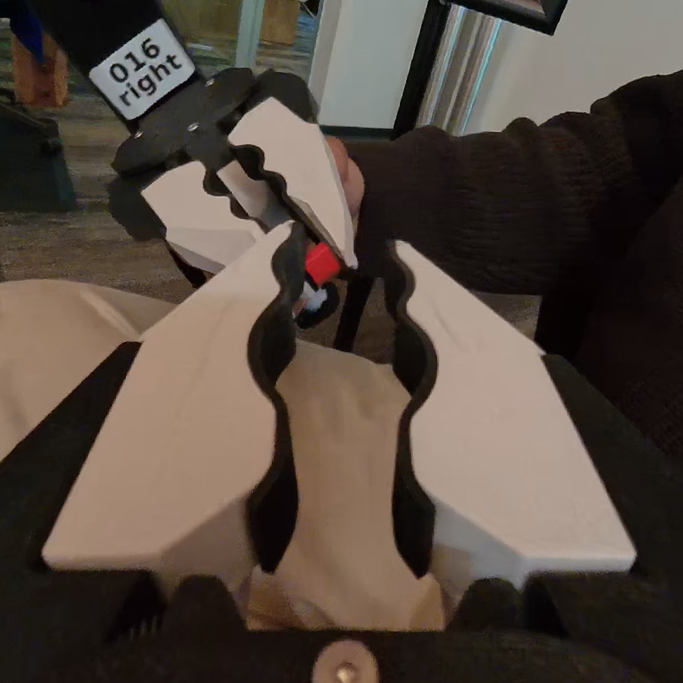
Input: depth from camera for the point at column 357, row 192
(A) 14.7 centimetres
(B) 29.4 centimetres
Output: (B) 29.4 centimetres
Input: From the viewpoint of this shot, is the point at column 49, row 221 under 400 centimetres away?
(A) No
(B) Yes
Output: (B) Yes
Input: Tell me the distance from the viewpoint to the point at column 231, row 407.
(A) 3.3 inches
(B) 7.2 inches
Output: (A) 3.3 inches
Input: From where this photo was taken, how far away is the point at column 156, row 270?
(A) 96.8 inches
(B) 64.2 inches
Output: (B) 64.2 inches
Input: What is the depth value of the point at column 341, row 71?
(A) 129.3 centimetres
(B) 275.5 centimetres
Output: (B) 275.5 centimetres
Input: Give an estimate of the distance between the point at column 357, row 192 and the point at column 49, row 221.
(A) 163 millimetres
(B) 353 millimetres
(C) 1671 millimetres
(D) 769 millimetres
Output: (C) 1671 millimetres
